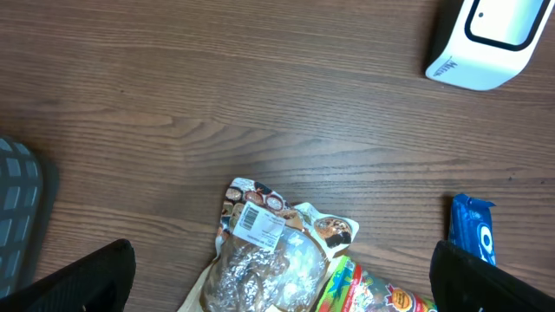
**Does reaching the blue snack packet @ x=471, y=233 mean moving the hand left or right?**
right

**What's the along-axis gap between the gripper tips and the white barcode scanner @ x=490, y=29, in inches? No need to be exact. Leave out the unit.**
10

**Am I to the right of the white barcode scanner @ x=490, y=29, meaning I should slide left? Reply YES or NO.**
NO

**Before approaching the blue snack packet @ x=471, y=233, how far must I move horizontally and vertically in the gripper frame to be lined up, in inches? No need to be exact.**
8 right, 6 down

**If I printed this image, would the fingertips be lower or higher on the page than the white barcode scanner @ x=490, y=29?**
lower

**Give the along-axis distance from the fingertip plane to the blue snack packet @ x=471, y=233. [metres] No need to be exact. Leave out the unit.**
0.17

